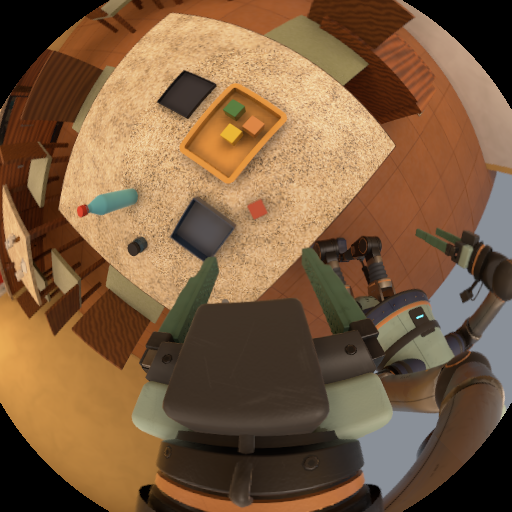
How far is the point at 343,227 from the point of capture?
1241mm

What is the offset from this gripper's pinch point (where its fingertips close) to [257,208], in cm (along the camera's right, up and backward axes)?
(0.1, 12.4, -27.0)

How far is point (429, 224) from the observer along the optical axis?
117.9 cm

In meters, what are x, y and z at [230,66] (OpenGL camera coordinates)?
(-0.073, 0.540, -0.294)

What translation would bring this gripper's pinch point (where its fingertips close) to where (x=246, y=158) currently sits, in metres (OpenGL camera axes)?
(-0.027, 0.246, -0.227)

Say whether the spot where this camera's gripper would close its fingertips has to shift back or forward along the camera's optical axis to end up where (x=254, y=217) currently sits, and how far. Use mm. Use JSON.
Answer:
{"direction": "forward", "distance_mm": 280}

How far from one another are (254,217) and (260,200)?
4.7cm

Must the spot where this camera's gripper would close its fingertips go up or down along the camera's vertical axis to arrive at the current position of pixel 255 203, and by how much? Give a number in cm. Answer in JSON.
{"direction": "up", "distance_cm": 13.6}

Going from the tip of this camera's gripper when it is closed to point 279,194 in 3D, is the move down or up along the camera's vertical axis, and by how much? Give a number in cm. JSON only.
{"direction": "up", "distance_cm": 17.1}

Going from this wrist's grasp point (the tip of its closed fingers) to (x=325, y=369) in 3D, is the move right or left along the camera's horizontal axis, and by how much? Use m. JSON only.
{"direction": "right", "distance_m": 0.019}

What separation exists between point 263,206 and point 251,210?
3.2cm

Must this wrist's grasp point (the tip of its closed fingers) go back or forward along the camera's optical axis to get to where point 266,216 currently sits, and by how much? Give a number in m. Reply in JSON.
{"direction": "forward", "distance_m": 0.318}

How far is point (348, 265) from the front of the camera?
1.375 meters

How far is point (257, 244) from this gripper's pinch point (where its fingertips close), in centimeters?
35.5

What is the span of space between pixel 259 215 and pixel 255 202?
0.115 ft

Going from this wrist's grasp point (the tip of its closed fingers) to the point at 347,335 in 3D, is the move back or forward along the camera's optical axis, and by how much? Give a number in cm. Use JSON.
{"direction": "back", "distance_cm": 11.3}

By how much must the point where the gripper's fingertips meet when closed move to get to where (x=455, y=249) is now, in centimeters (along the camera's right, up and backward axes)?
(35.5, 1.6, -0.4)

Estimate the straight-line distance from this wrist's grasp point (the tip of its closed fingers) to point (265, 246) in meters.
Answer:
0.358

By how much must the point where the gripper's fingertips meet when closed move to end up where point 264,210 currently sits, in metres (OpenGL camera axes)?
(0.018, 0.120, -0.272)

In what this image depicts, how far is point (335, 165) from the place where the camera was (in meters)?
0.419
